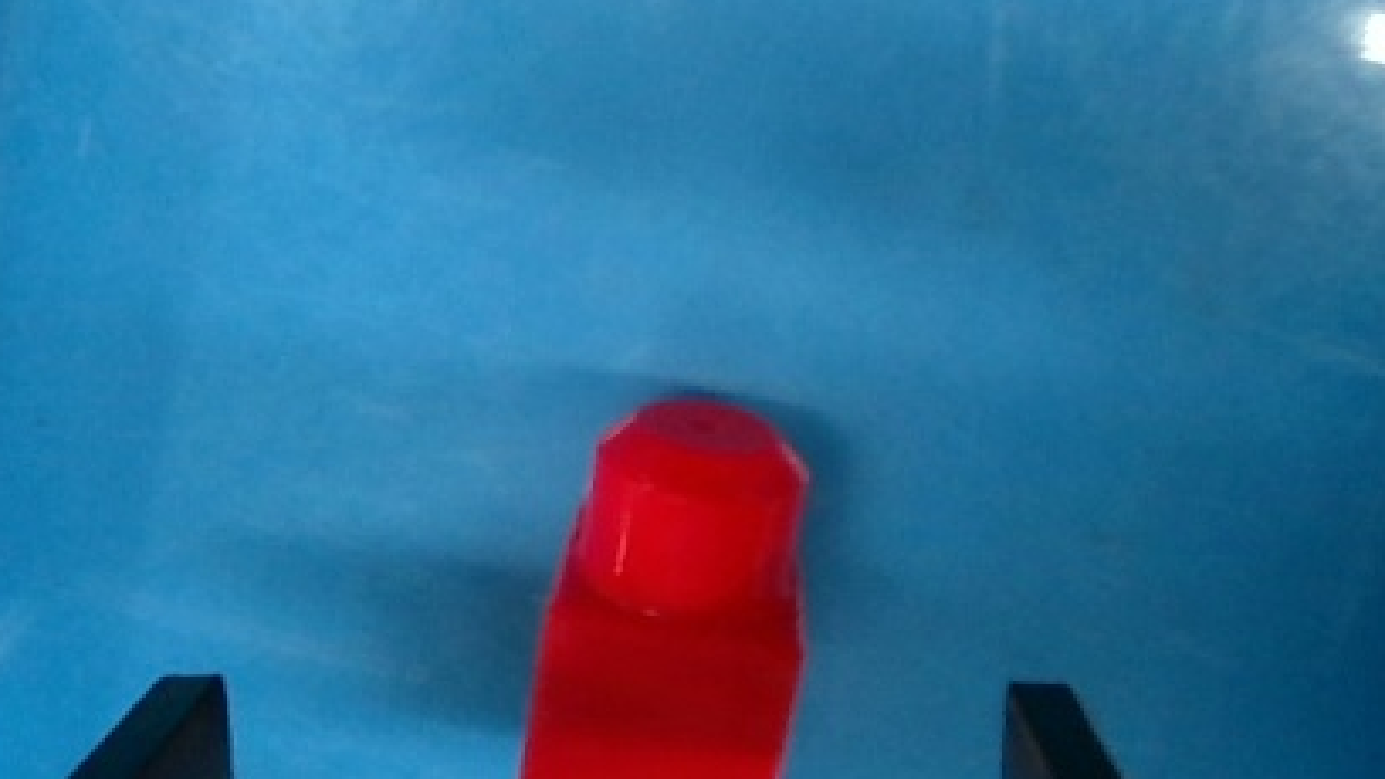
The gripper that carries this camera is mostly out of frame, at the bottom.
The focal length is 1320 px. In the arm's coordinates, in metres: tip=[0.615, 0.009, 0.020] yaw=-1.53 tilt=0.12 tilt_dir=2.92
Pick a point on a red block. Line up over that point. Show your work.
Red block: at (668, 658)
Spot straight below the gripper: (615, 761)
Error right in the picture ≈ 0.007 m
Error up in the picture ≈ 0.017 m
Picture right, in the arm's axes = (cos(yaw), sin(yaw)) = (cos(-1.53), sin(-1.53)) = (0.041, -0.999)
Picture up, in the arm's axes = (-sin(yaw), cos(yaw)) = (0.999, 0.041)
Move = error right × picture right + error up × picture up = 0.007 × (0.041, -0.999) + 0.017 × (0.999, 0.041) = (0.017, -0.006) m
New position = tip + move = (0.615, 0.009) + (0.017, -0.006) = (0.632, 0.003) m
Distance to move = √(0.017² + (-0.006)²) = 0.018 m
Already lined up (within 0.02 m)? 0.018 < 0.02, so yes
